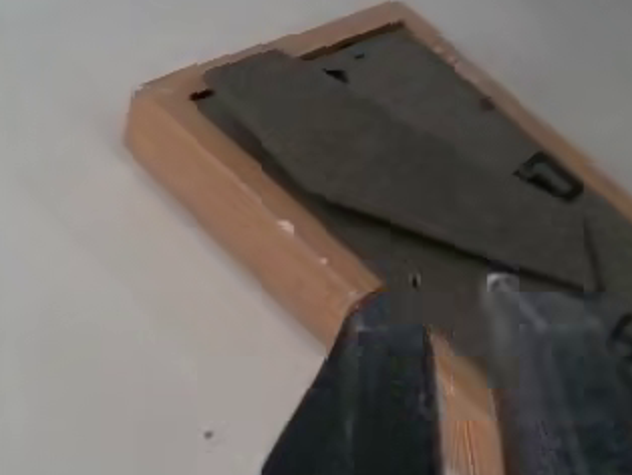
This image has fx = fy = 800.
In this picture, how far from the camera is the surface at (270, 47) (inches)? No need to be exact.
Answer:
About 10 inches
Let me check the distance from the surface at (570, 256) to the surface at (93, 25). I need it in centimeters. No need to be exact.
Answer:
About 16 centimeters
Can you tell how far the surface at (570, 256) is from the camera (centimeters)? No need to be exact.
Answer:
About 23 centimeters
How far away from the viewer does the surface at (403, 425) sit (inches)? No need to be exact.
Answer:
About 3 inches
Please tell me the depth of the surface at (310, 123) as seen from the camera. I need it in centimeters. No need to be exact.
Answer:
About 23 centimeters
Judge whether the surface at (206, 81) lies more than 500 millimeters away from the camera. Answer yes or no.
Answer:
No
